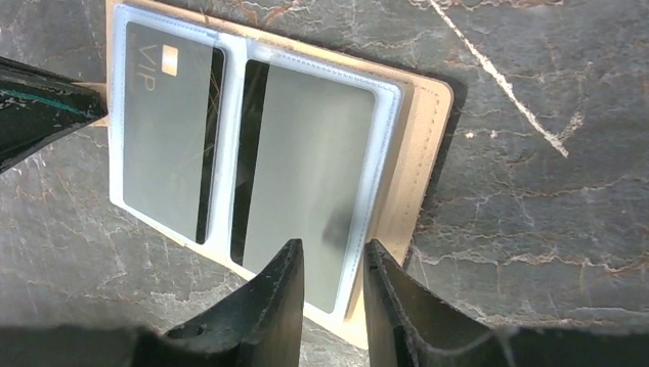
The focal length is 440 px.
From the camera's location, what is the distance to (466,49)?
13.2cm

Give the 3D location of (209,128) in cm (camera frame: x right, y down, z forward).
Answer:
(-4.6, -2.2, 17.9)

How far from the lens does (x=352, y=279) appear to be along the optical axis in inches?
6.39

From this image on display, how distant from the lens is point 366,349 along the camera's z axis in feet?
0.575

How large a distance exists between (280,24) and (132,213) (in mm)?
122

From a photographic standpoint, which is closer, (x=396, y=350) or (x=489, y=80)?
(x=396, y=350)

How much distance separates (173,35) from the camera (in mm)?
178

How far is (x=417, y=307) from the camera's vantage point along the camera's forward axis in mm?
87

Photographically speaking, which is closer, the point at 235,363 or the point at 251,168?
the point at 235,363

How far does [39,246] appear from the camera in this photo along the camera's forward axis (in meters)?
0.296

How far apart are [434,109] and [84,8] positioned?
0.178m

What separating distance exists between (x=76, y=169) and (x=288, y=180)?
0.502ft

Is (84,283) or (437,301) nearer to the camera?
(437,301)

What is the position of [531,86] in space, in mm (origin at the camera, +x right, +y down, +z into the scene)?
(59, -28, 125)

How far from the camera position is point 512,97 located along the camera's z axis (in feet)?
0.421

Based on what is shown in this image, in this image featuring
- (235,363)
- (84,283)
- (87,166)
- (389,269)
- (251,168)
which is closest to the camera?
(235,363)

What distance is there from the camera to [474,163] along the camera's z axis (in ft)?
0.453

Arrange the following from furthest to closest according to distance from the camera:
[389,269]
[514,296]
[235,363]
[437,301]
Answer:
[514,296] → [389,269] → [437,301] → [235,363]

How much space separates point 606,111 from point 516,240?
45mm

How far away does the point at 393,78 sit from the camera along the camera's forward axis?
141mm

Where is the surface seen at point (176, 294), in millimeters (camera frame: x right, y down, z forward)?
(-78, 59, 233)

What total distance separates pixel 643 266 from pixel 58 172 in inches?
11.21
